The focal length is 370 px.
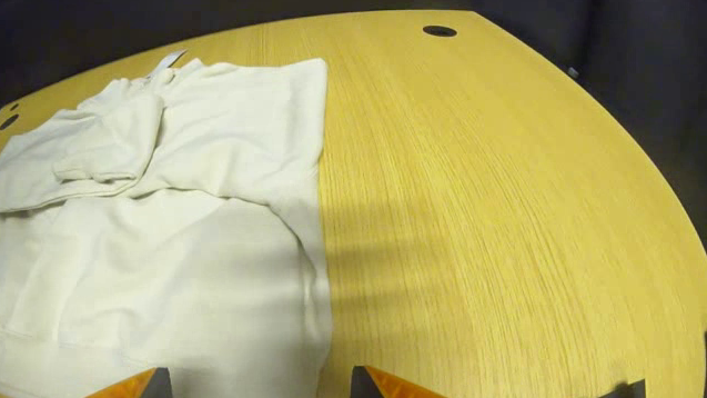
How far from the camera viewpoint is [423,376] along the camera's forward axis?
7.02 inches

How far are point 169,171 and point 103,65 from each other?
1.815 ft

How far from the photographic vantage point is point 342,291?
218mm

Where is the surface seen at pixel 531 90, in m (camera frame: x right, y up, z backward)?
(0.235, 0.154, -0.395)

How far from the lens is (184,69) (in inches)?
18.13

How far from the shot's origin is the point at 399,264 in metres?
0.23

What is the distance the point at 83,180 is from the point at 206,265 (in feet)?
0.59

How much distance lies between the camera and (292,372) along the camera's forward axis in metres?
0.17

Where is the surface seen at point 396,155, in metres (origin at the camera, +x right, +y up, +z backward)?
(0.039, 0.043, -0.309)

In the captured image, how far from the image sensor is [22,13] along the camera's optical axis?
351mm

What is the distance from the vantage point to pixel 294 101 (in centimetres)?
34.9

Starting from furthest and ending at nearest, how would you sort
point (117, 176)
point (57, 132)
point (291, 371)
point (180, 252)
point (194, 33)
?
point (194, 33) → point (57, 132) → point (117, 176) → point (180, 252) → point (291, 371)

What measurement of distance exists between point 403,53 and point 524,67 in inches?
7.15

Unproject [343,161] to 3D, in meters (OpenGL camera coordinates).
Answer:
(-0.008, 0.036, -0.305)

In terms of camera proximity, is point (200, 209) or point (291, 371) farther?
point (200, 209)

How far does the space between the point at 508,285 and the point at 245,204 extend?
0.20 meters

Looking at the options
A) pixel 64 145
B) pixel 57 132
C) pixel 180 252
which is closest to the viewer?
pixel 180 252

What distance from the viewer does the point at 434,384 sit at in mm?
175

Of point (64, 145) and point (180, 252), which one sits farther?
point (64, 145)

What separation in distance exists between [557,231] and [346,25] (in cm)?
50.9

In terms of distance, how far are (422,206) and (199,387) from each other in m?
0.20

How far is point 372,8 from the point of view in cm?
60.5

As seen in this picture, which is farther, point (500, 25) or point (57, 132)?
point (500, 25)
